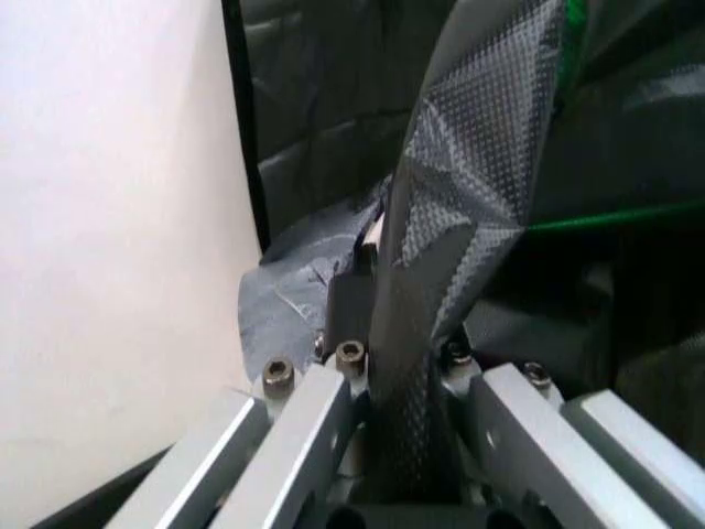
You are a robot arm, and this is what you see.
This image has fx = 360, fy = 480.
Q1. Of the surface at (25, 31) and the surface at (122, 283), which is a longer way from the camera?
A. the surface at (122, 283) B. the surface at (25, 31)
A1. A. the surface at (122, 283)

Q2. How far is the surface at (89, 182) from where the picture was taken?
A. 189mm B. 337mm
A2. B. 337mm

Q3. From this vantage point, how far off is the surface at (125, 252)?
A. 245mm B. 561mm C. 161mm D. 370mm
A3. D. 370mm

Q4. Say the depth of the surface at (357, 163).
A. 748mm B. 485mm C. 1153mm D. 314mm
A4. B. 485mm

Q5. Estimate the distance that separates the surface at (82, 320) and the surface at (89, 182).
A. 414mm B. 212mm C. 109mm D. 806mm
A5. C. 109mm

